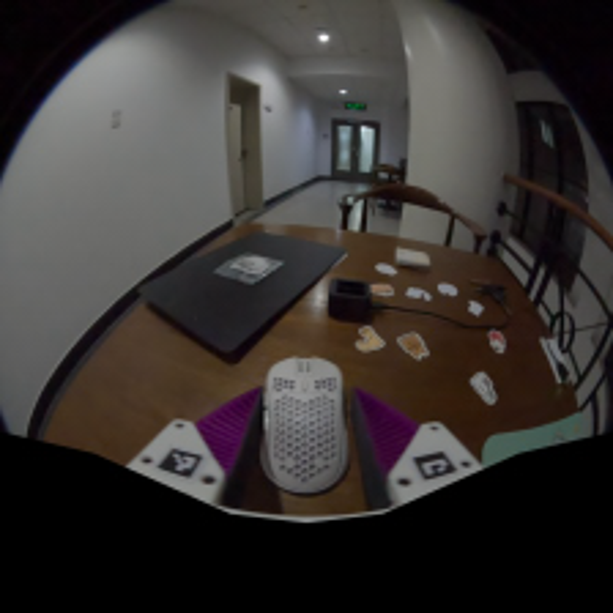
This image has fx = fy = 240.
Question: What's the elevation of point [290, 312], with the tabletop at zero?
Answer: around 0.0 centimeters

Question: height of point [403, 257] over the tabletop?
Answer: around 1.7 centimeters

